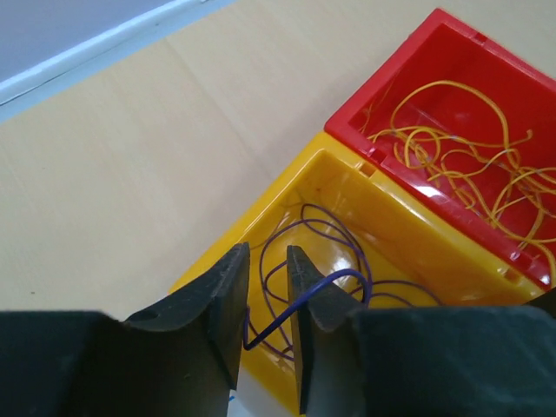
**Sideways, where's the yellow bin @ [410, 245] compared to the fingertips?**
83 millimeters right

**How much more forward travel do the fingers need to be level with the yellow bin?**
~30 millimeters

